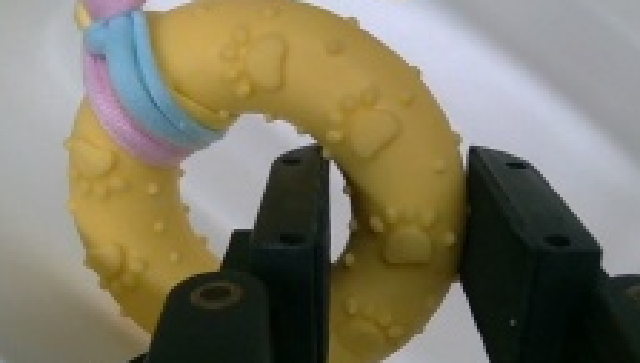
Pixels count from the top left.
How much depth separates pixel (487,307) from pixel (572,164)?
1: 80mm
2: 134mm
2: 134mm
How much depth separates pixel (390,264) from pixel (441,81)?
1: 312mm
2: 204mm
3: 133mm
3: 133mm
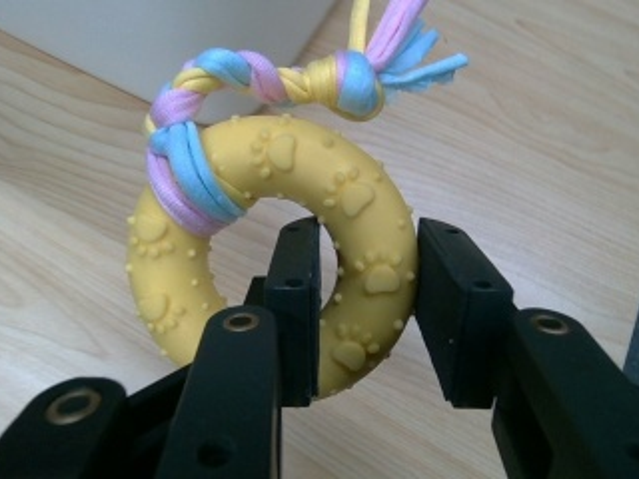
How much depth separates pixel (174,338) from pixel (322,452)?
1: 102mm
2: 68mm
1: 102mm
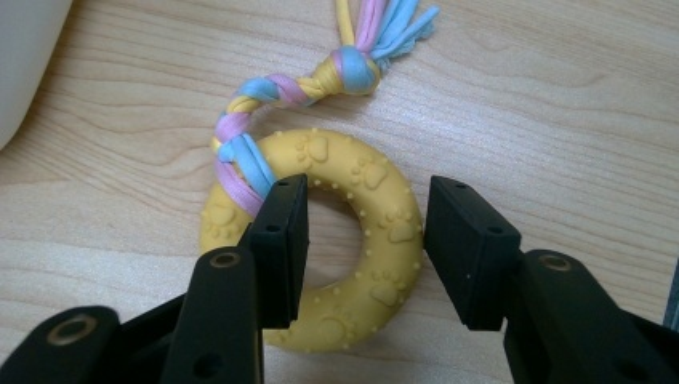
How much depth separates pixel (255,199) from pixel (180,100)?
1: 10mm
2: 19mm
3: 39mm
3: 39mm
